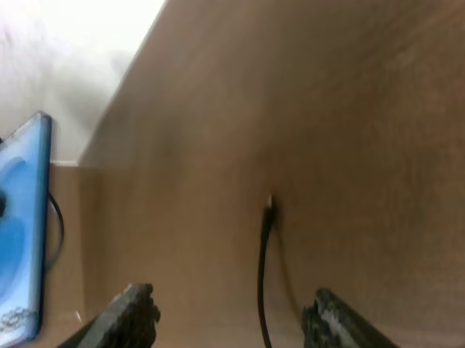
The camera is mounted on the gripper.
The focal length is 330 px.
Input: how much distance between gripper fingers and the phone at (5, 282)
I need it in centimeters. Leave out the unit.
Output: 16.6
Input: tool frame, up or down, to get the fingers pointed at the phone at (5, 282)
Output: down
